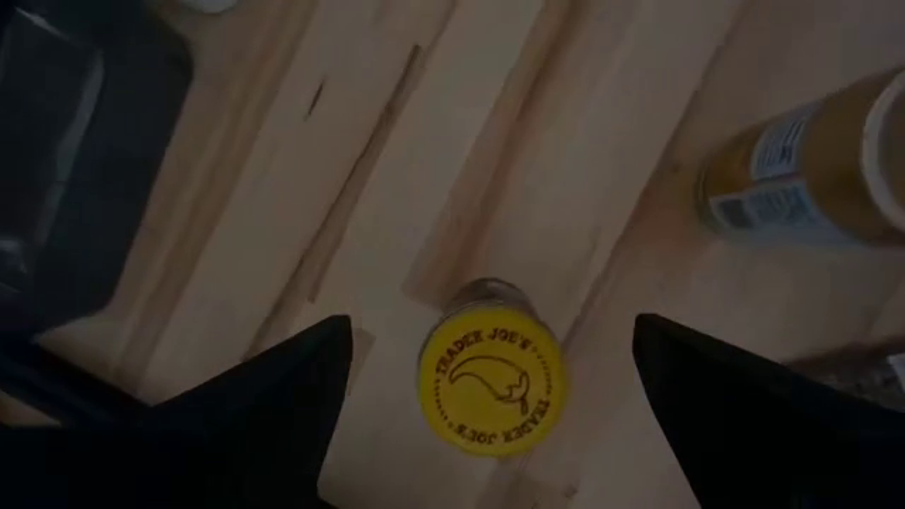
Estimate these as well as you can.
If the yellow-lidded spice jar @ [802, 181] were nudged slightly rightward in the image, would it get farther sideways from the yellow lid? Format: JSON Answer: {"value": "yes"}
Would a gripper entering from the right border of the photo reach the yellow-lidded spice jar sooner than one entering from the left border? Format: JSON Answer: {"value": "yes"}
